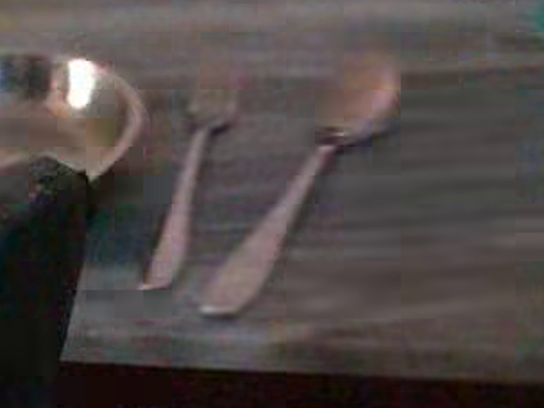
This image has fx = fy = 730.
How far from the camera would you say the surface at (430, 346) is? Tell me briefly. Answer: 24.4 cm.
Range to the surface at (478, 110)? Tell me briefly. Answer: Around 37.3 cm.
Out of the surface at (312, 0) and the surface at (512, 99), which one is the farther away? Tell me briefly. Answer: the surface at (312, 0)
Looking at this photo, what's the depth of the surface at (131, 287)? Tell me briefly. Answer: 26.4 cm, roughly.
The surface at (312, 0) is how far from the surface at (503, 49)? Tell me briefly. Answer: About 14.6 cm.
